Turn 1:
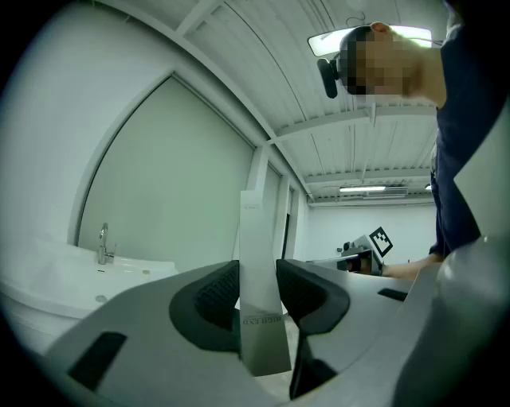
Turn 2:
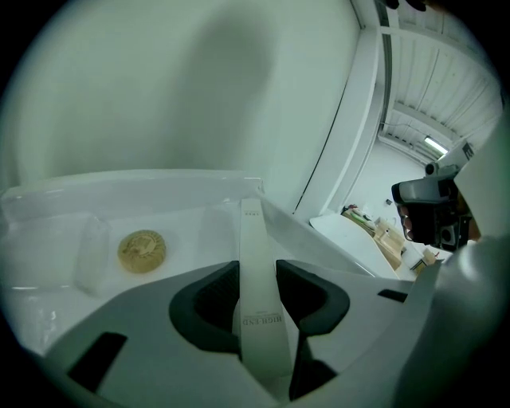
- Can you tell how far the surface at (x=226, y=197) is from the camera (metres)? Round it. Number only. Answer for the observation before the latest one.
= 1.4
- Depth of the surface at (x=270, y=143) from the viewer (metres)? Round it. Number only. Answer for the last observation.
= 0.4
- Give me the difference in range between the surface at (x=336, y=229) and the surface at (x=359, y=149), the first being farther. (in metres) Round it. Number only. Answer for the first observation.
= 1.9
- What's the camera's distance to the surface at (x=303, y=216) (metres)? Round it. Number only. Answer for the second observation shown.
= 1.0
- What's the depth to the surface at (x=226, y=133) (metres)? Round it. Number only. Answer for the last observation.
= 0.3
